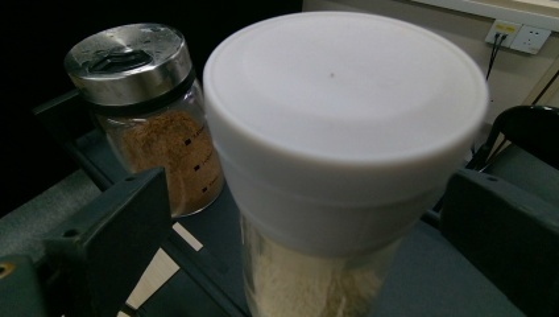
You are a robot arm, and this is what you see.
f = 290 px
### Give a pixel on the steel-capped jar, and its distance along the optical axis in centimeters. Don't guess: give n/a if it isn't shown.
(148, 112), 15cm

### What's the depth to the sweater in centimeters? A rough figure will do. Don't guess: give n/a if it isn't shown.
n/a

